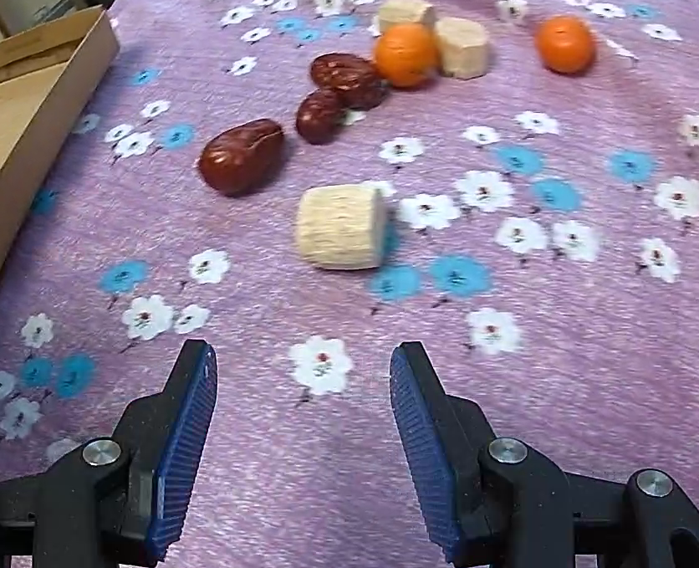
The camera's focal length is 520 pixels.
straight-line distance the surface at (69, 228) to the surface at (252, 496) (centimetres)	18.3
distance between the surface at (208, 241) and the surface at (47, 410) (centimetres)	10.8
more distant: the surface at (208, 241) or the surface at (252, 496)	surface at (208, 241)
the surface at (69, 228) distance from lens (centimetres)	25.5
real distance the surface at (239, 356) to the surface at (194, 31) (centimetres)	29.4
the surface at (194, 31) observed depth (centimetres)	36.3
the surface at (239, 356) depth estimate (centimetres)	19.7
